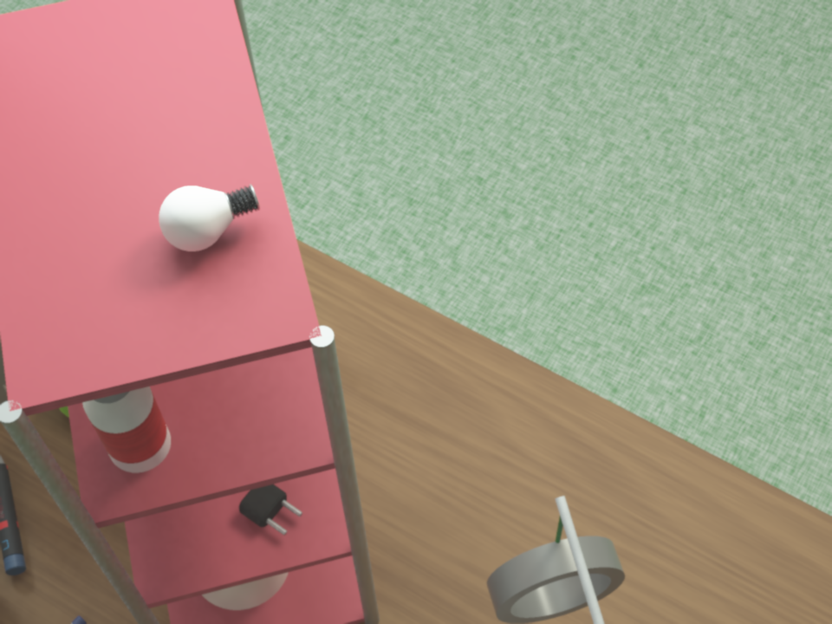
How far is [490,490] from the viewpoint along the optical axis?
123.0 cm

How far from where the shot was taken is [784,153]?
228.5cm

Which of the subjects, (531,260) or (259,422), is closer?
(259,422)

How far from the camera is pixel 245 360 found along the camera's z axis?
0.73 metres

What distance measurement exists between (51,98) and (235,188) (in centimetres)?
14.3

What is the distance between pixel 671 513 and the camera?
1.21m

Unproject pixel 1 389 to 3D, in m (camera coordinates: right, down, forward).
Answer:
(-0.399, 0.075, 1.249)

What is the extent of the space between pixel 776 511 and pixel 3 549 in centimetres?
71.8

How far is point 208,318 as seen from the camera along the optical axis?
0.74 meters

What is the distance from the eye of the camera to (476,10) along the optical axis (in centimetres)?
247.9

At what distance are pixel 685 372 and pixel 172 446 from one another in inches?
52.24

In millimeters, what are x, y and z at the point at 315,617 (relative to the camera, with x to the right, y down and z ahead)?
(-90, 273, 1161)

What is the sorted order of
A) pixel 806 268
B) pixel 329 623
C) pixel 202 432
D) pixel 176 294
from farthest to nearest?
pixel 806 268, pixel 329 623, pixel 202 432, pixel 176 294

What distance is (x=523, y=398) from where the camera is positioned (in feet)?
4.20

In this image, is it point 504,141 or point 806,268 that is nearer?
point 806,268

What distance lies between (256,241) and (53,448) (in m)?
0.59

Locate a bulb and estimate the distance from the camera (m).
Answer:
(202, 215), 0.733 m

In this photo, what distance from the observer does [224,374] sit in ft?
2.98
